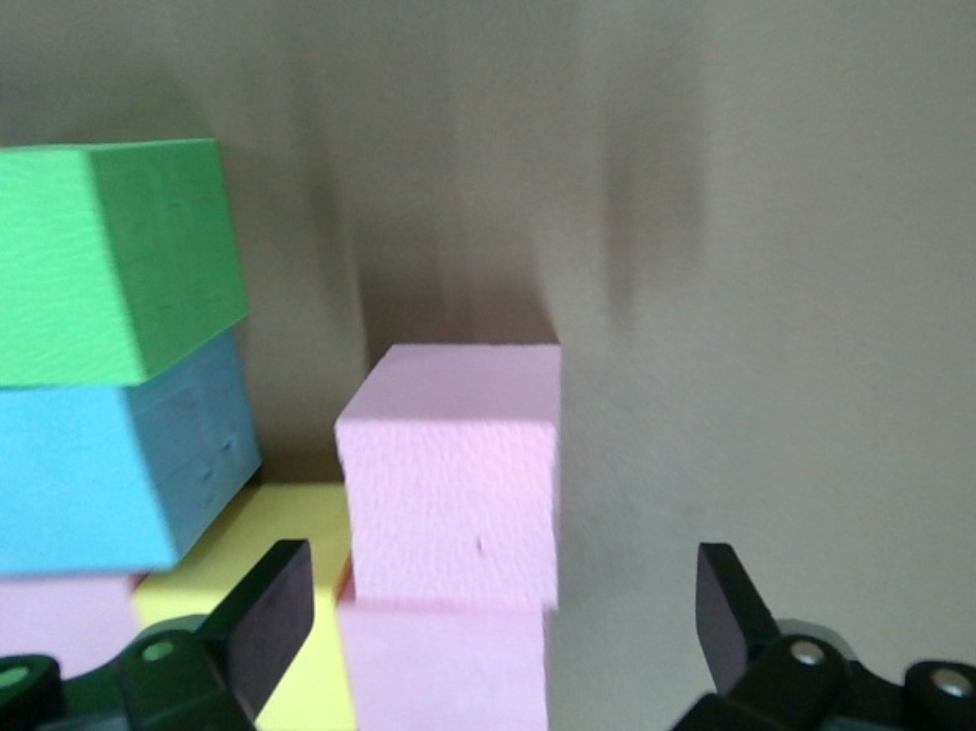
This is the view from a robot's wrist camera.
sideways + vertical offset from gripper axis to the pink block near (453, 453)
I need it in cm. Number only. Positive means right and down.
-1.3, -3.1
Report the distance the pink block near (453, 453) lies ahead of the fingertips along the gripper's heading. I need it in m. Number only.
0.007
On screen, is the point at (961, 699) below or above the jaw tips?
below
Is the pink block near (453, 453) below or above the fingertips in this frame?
above
